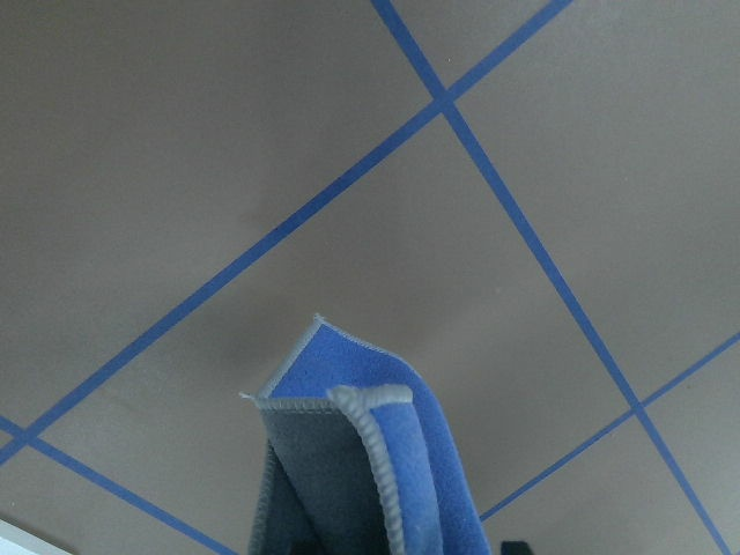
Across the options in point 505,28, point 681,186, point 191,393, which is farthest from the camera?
point 681,186

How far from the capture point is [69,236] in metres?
0.35

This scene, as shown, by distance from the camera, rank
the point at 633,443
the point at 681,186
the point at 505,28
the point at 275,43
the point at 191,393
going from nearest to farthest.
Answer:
the point at 275,43 < the point at 505,28 < the point at 191,393 < the point at 681,186 < the point at 633,443

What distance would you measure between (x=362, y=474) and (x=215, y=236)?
24.6 cm

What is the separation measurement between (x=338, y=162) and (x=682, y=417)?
0.48 meters

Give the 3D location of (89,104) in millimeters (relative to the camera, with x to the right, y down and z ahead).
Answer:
(-166, -104, 317)

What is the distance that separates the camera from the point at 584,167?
1.371ft

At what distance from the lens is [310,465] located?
0.567ft

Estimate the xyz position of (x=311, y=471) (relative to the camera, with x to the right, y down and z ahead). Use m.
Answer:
(-0.019, 0.061, 0.173)

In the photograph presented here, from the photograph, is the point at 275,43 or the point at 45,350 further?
the point at 45,350

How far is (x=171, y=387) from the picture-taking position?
1.359 ft

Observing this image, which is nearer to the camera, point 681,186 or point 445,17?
point 445,17

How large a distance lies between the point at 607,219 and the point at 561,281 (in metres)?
0.06

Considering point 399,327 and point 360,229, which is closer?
point 360,229

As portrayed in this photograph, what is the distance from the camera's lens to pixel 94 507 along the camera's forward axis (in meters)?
0.45

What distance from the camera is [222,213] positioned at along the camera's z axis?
365mm

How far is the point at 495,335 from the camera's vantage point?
47.1 cm

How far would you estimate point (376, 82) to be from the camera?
352 mm

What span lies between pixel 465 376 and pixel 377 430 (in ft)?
1.12

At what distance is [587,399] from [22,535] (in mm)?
519

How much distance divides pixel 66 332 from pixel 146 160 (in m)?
0.14

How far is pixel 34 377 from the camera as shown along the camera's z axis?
383 millimetres

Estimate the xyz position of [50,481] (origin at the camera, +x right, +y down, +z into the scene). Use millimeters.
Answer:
(-254, 160, 425)
